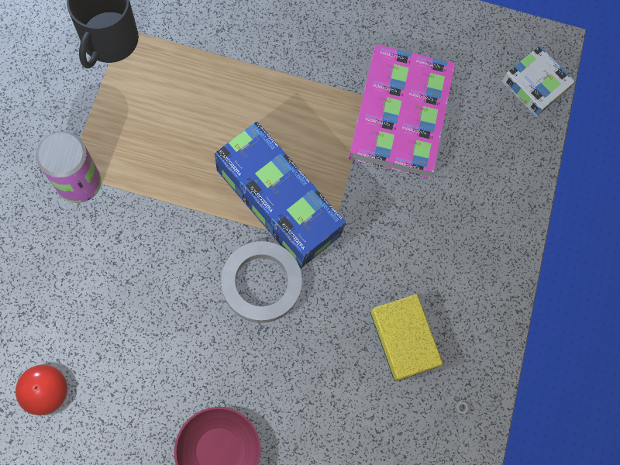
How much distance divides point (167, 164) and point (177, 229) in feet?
0.337

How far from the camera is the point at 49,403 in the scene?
1.075 metres

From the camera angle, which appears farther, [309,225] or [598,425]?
[598,425]

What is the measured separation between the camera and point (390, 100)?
125.0cm

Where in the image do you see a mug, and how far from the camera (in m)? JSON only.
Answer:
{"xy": [105, 38], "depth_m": 1.192}

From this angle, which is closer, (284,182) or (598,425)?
(284,182)

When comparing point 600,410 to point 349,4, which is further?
point 600,410

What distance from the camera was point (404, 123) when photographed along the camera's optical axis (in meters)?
1.242

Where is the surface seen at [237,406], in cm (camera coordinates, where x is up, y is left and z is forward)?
(-24.3, 10.1, 114.2)

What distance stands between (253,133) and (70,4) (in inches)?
12.84

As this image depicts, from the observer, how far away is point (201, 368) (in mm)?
1152

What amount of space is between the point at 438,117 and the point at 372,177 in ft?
0.449

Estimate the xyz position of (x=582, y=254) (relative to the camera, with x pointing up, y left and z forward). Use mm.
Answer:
(-54, -668, 2005)

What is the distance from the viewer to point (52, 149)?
109.3 cm

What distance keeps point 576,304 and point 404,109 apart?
37.34 inches

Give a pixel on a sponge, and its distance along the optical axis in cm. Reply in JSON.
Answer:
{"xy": [406, 337], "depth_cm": 115.1}

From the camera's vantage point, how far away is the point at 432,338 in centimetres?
115.3

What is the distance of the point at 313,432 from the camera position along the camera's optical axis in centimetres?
113.9

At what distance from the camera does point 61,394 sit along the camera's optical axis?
108.6 centimetres
